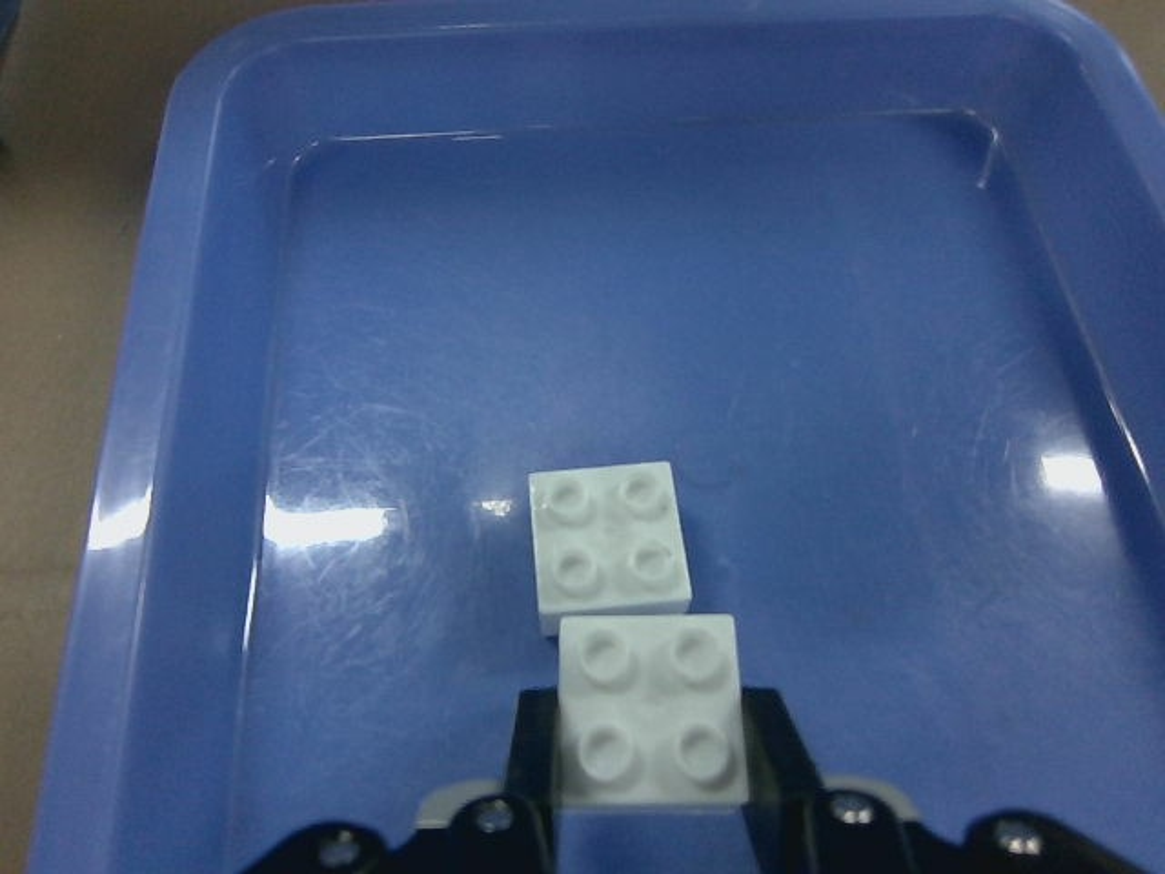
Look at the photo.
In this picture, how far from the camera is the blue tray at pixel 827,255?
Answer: about 24.2 centimetres
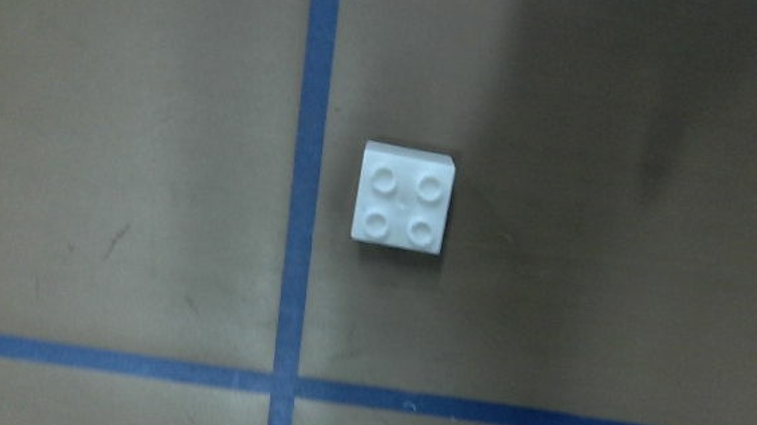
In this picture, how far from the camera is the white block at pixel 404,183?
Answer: about 21.1 centimetres
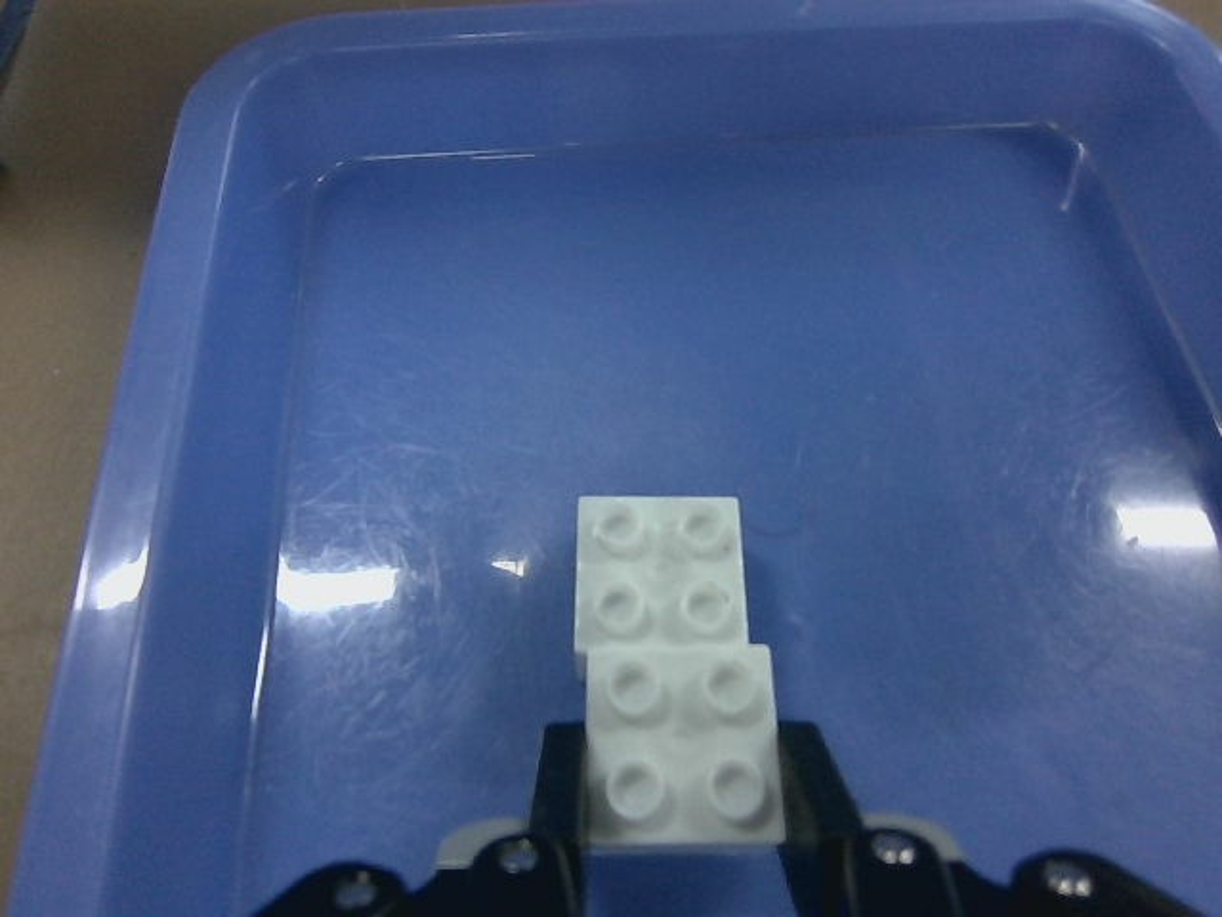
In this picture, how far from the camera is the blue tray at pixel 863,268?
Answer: about 23.2 centimetres
